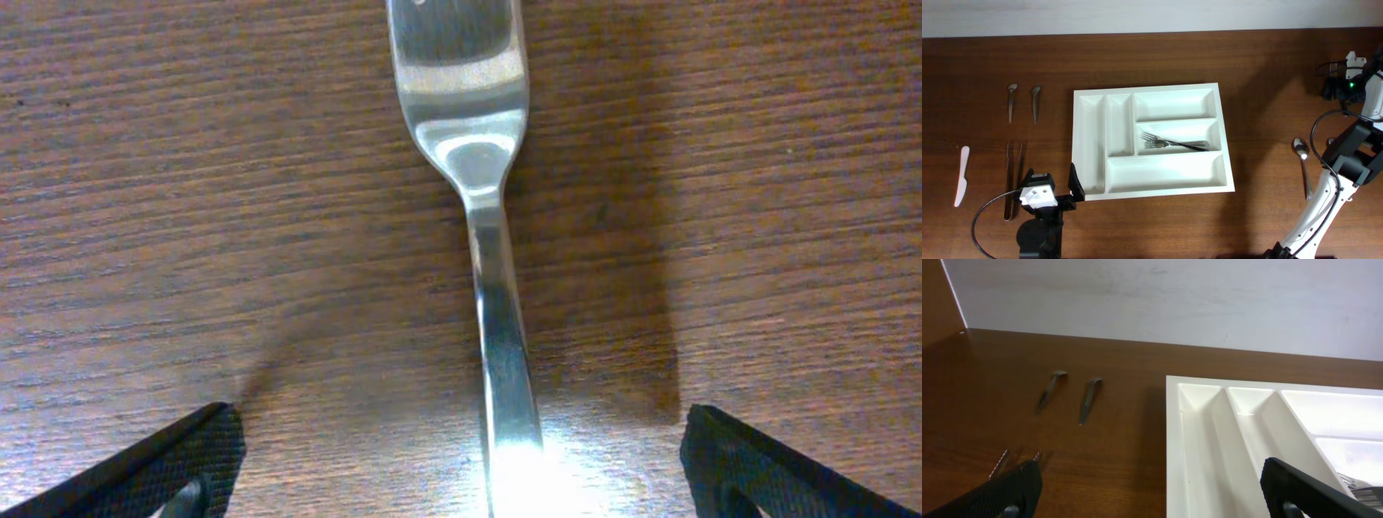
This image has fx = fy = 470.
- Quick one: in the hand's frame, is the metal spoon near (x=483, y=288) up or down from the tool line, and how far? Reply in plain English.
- 1.1 inches up in the tool frame.
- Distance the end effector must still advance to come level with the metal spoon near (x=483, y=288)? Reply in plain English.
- About 0.4 inches.
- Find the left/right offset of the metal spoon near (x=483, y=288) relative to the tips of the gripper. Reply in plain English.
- I'd say 0.2 inches to the right.
